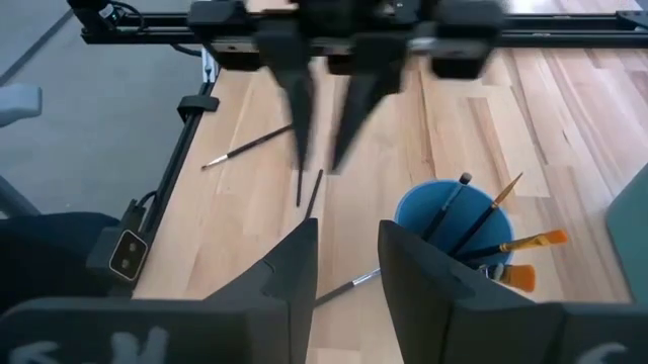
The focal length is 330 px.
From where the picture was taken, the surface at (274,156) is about 0.444 m away.
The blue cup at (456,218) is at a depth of 0.281 m.
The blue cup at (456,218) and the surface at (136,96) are 1.917 m apart.
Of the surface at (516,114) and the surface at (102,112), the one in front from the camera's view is the surface at (516,114).
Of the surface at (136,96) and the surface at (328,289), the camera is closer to the surface at (328,289).
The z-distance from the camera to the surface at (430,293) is 0.069 m.
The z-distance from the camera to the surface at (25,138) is 1.615 m.
